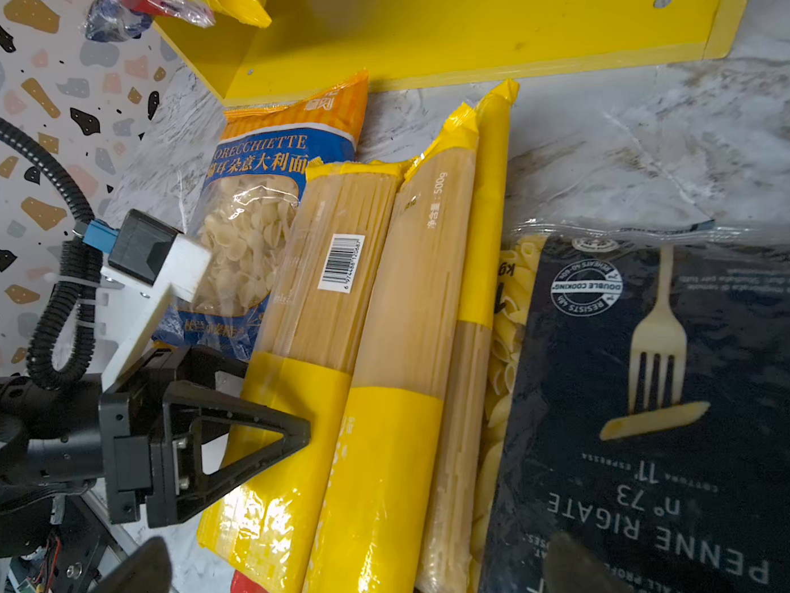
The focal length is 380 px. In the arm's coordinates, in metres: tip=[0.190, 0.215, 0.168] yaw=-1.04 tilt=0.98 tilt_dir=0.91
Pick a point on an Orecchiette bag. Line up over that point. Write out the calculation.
Orecchiette bag: at (255, 183)
Going straight down, the gripper lands at: (460, 536)
Offset right in the image ~ -0.152 m
Offset up in the image ~ 0.264 m
Image right, in the arm's axes = (cos(yaw), sin(yaw)) = (cos(-1.04), sin(-1.04)) = (0.506, -0.862)
Image up, in the arm's axes = (-sin(yaw), cos(yaw)) = (0.862, 0.506)
Move = offset right * image right + offset up * image up = -0.152 * (0.506, -0.862) + 0.264 * (0.862, 0.506) = (0.151, 0.265) m
Goal = tip + move = (0.190, 0.215) + (0.151, 0.265) = (0.341, 0.480) m
Length of the move = sqrt(0.151**2 + 0.265**2) = 0.305 m
Lined up before the move (within 0.02 m)? 0.305 >= 0.02, so no
